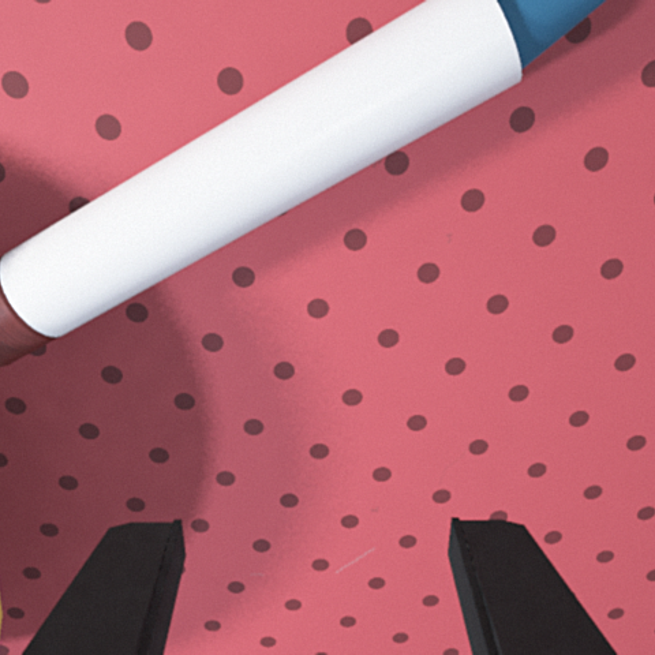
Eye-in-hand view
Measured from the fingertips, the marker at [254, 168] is 5 centimetres away.
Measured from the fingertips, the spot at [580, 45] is 9 centimetres away.
